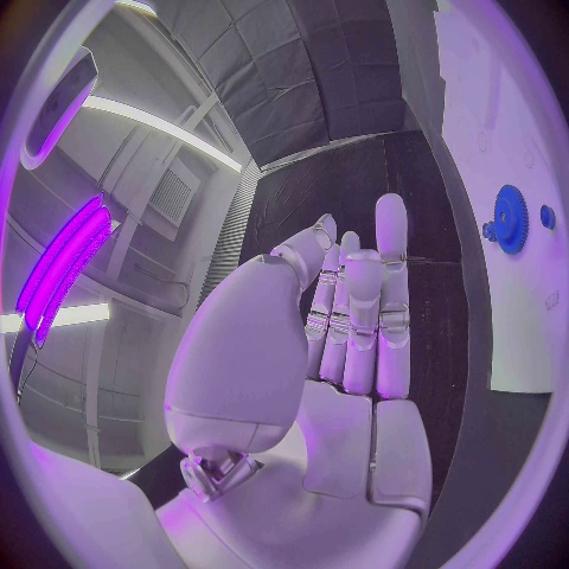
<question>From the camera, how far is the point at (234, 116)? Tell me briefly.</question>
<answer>Somewhere near 0.891 m.</answer>
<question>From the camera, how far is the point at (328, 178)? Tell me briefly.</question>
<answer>Somewhere near 0.935 m.</answer>
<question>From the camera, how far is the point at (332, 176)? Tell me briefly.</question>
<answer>Somewhere near 0.925 m.</answer>
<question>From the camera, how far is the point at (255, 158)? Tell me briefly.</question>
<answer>Somewhere near 1.200 m.</answer>
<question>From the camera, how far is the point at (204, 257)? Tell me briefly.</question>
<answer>Somewhere near 1.494 m.</answer>
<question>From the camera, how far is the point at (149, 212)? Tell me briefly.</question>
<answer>Somewhere near 1.323 m.</answer>
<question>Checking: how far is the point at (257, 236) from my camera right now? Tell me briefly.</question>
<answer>Depth: 1.111 m.</answer>
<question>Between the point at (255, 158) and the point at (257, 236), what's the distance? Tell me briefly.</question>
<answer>Straight line: 0.607 m.</answer>
